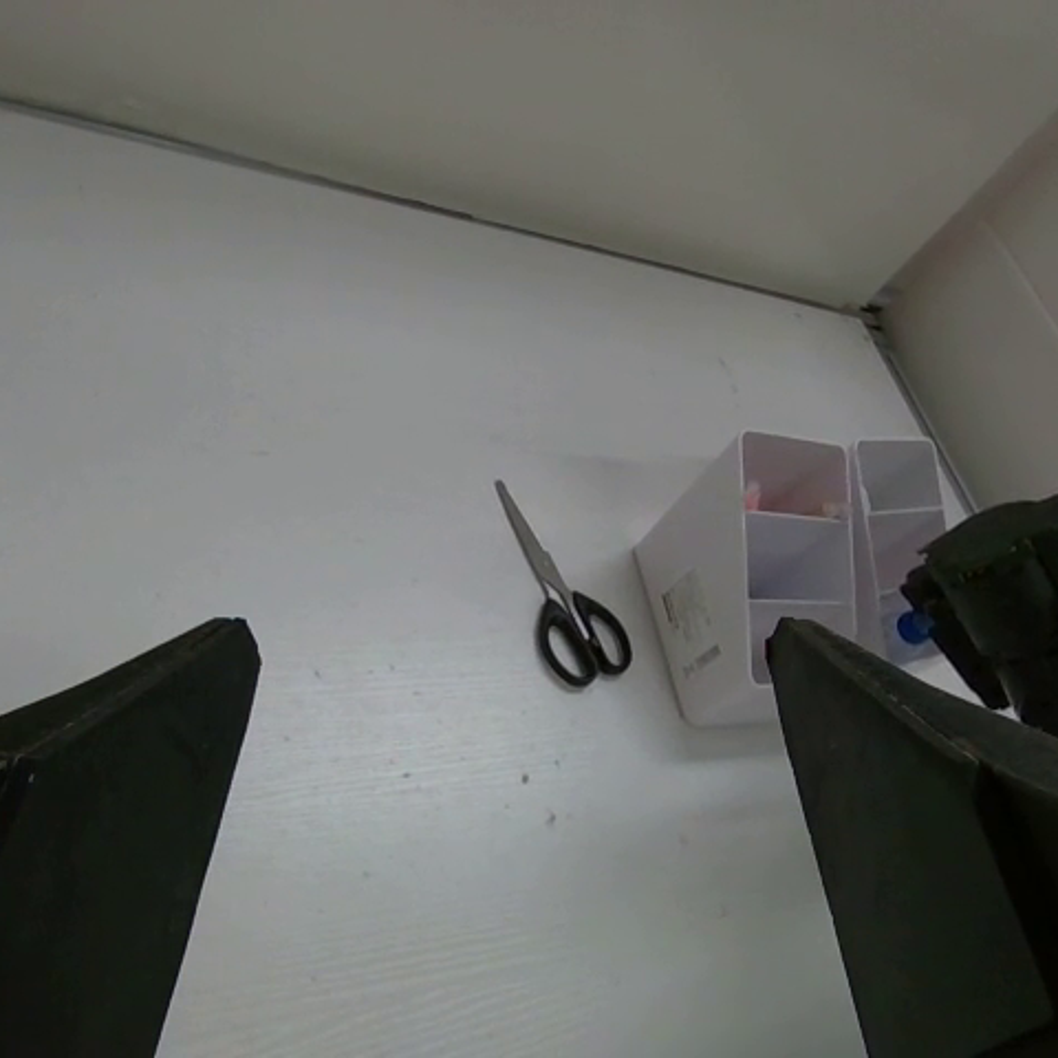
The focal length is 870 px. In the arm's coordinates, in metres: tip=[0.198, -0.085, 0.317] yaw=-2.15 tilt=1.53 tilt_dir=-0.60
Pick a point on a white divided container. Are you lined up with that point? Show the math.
White divided container: pixel (724, 567)
Going straight down, the gripper lands at: (226, 960)
Gap right in the image ≈ 0.241 m
Gap up in the image ≈ 0.228 m
Image right, in the arm's axes = (cos(yaw), sin(yaw)) = (cos(-2.15), sin(-2.15)) = (-0.547, -0.837)
Image up, in the arm's axes = (-sin(yaw), cos(yaw)) = (0.837, -0.547)
Move = gap right · image right + gap up · image up = 0.241 · (-0.547, -0.837) + 0.228 · (0.837, -0.547) = (0.059, -0.326) m
Target = tip + move = (0.198, -0.085) + (0.059, -0.326) = (0.257, -0.411) m
Distance to move = √(0.059² + (-0.326)²) = 0.331 m
Lined up (within 0.02 m)? 0.331 ≥ 0.02, so no
